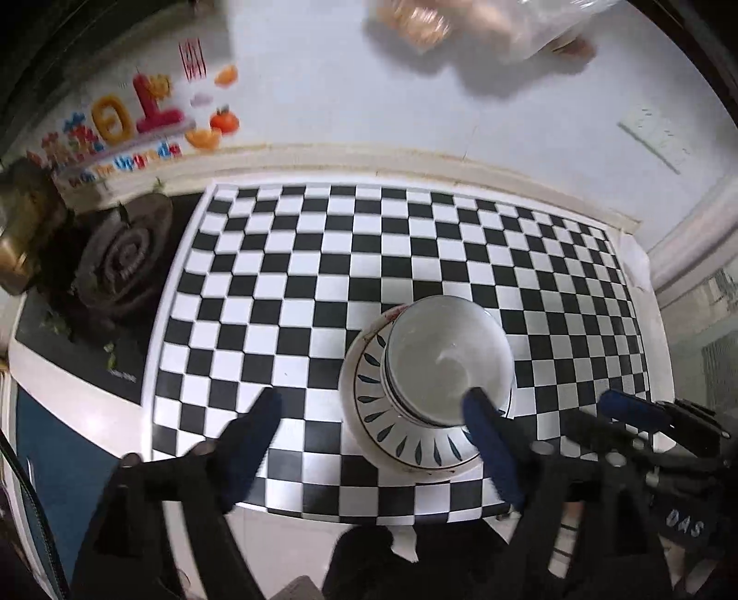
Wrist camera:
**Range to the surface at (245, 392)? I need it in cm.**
31 centimeters.

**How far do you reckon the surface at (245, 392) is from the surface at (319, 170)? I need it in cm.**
40 centimeters.

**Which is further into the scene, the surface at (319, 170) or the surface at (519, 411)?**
The surface at (319, 170).

